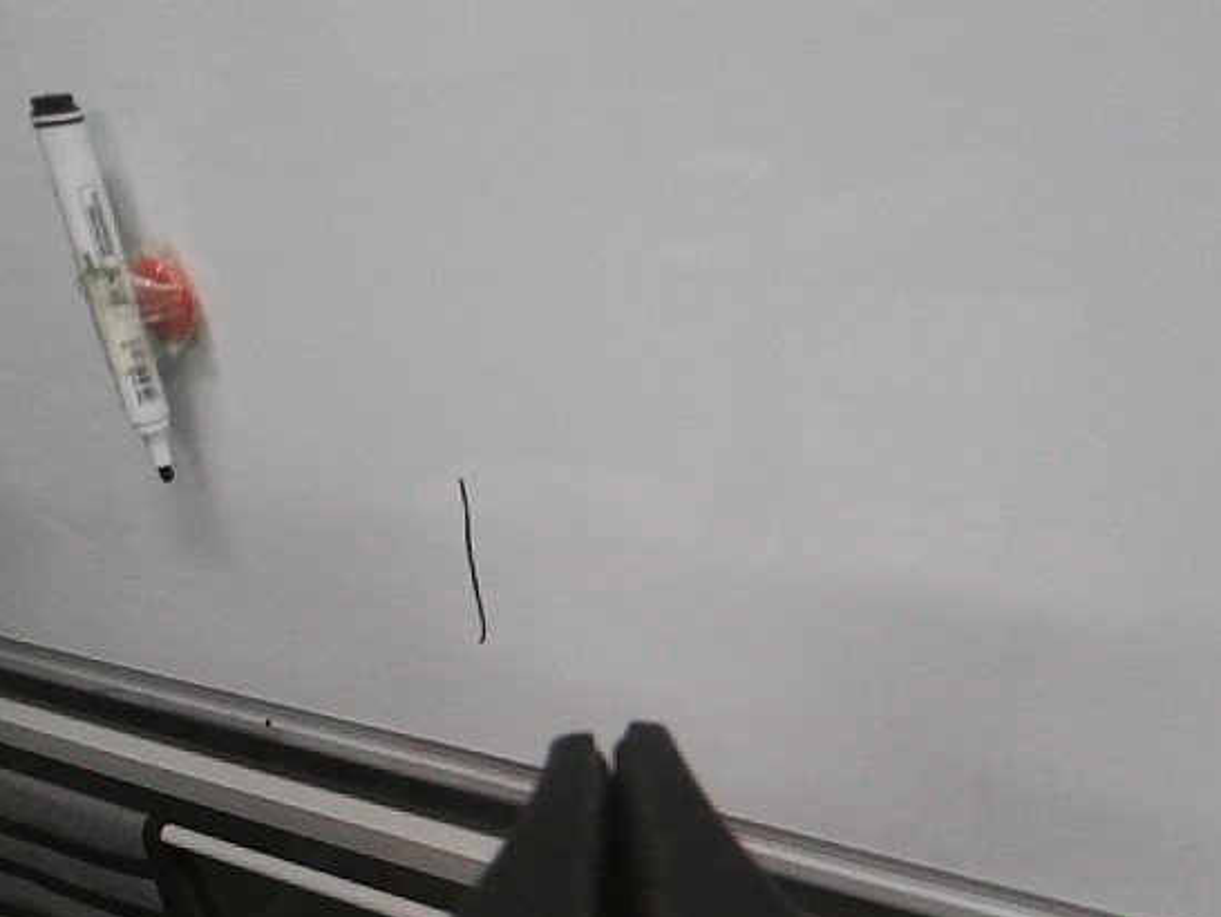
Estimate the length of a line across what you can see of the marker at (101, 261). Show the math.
True size ≈ 13.3 cm
Edge pixels: (50, 94), (168, 479)
Size in the image = √((168 - 50)² + (479 - 94)²) = 403 px
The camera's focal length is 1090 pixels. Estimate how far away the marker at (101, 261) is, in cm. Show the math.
Distance from the camera = focal length · true size / size in the image = 1090 · 13.3 / 403 = 36.0 cm
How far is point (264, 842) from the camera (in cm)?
54.9
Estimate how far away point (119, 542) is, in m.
0.472
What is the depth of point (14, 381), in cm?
45.1
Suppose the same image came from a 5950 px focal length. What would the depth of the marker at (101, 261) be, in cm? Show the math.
Distance from the camera = focal length · true size / size in the image = 5950 · 13.3 / 403 = 196.4 cm
